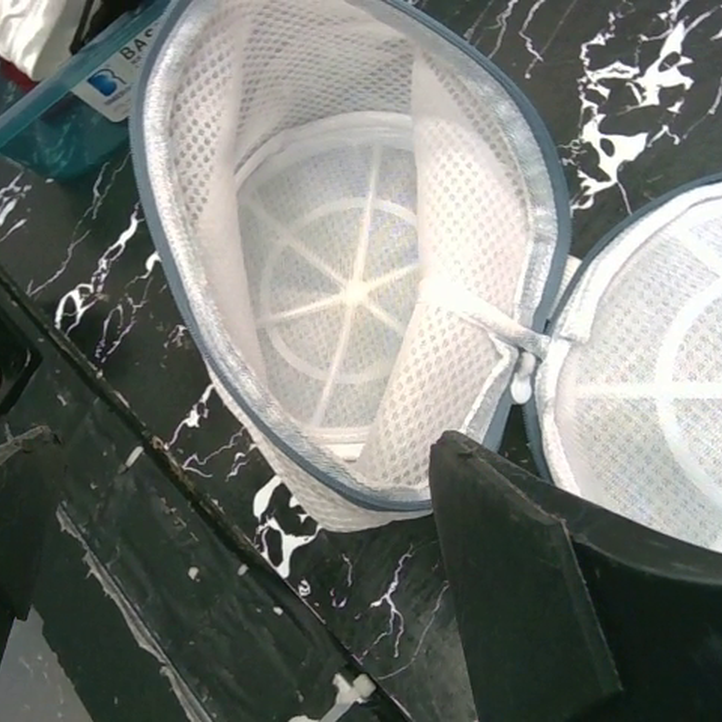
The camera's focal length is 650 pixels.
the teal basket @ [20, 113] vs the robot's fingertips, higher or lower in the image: higher
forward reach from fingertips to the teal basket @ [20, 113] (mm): 262
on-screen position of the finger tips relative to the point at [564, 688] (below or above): above
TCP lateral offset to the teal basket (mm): left: 132
